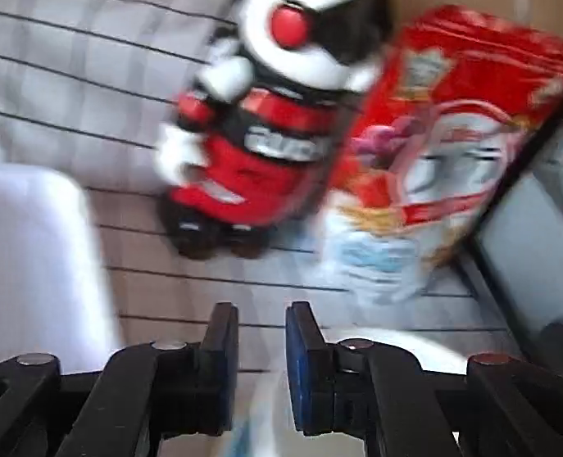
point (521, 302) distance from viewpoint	517 millimetres
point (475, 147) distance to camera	461 millimetres
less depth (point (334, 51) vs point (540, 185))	Point (334, 51)
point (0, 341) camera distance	331 millimetres
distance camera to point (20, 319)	348 millimetres
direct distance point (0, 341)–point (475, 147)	368 millimetres
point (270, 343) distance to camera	427 millimetres
